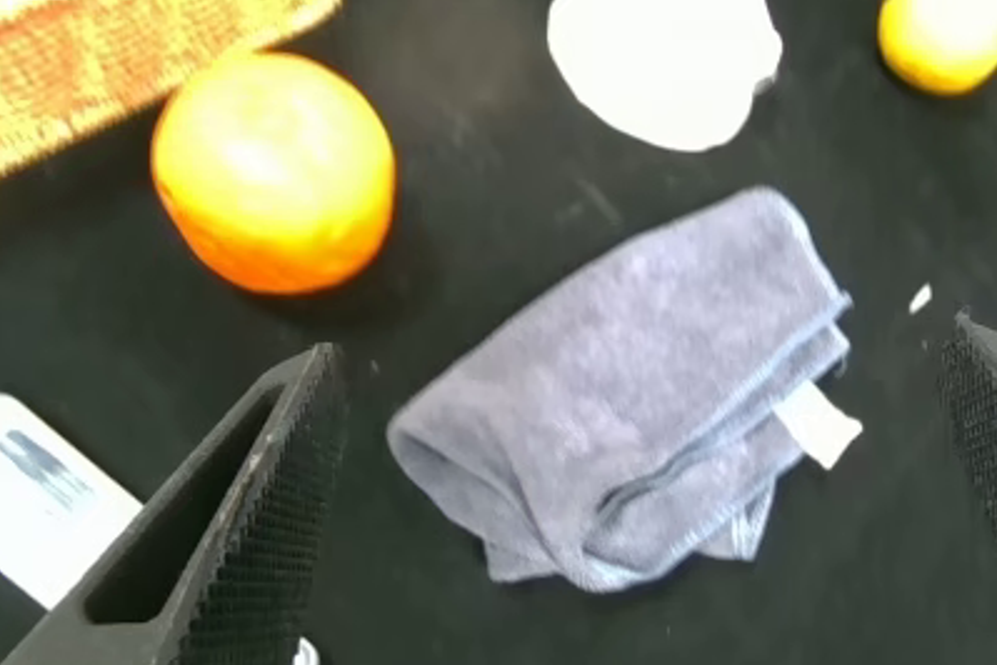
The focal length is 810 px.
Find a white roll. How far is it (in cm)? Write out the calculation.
Pixel: (663, 41)
Opposite edges: (548, 46), (780, 46)
Apparent size = 780 - 548 = 232 px
True size: about 10.6 cm
Distance from the camera = focal length * true size / apparent size = 810 * 10.6 / 232 = 37.0 cm
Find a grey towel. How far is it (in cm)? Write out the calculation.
Pixel: (630, 403)
Opposite edges: (560, 285), (753, 555)
Apparent size = sqrt((753 - 560)^2 + (555 - 285)^2) = 332 px
True size: about 12.1 cm
Distance from the camera = focal length * true size / apparent size = 810 * 12.1 / 332 = 29.5 cm
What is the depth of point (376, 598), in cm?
25.6
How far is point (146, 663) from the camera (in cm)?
7.0
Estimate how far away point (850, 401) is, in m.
0.348
